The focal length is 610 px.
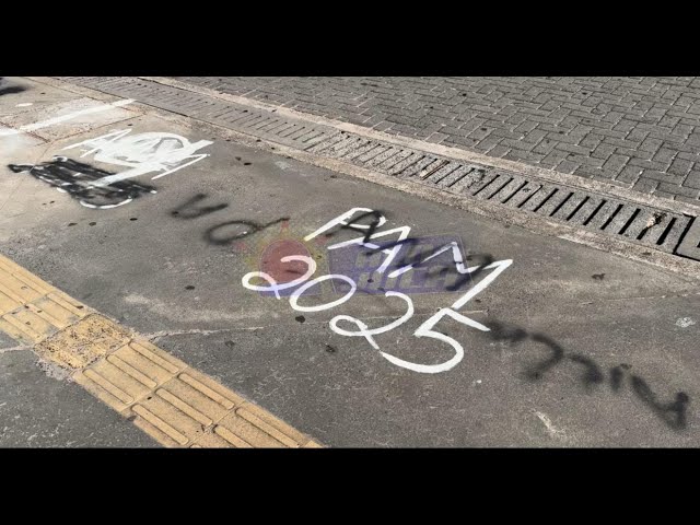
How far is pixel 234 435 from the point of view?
124 inches

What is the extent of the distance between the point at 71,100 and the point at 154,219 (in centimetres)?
385

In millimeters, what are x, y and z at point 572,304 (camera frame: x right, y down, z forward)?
(1469, 278, 4043)

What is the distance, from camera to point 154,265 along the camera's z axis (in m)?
4.58

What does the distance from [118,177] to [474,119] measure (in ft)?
12.8

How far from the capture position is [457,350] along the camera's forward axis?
12.1 feet

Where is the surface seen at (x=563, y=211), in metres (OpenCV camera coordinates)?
(1.78, -0.42, 5.11)

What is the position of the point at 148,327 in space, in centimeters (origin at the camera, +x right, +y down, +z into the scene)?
(-130, 42, 395)

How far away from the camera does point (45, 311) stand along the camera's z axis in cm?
409

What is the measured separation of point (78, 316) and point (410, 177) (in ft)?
10.3

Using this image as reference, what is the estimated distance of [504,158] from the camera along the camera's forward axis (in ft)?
20.0

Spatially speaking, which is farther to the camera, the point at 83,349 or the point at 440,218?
the point at 440,218

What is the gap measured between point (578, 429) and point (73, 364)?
287cm

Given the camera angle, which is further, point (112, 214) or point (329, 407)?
point (112, 214)

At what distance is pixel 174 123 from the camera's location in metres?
7.20

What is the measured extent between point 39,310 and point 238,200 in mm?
1943

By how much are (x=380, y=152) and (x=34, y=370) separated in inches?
153

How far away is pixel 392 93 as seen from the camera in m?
7.96

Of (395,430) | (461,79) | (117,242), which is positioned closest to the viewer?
(395,430)

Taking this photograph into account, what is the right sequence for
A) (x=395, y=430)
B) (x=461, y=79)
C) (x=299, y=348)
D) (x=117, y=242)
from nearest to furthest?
(x=395, y=430), (x=299, y=348), (x=117, y=242), (x=461, y=79)

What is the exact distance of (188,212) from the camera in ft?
17.3

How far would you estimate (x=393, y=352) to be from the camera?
3.68 meters

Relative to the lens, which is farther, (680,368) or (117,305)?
(117,305)
